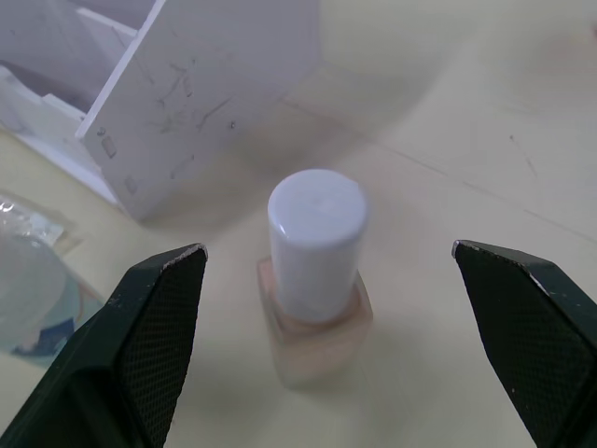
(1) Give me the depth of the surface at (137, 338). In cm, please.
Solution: 6.0
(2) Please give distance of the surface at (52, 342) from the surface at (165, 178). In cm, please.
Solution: 11.5
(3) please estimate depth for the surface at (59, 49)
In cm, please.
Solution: 22.6
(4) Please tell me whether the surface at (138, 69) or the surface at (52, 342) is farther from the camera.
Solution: surface at (138, 69)
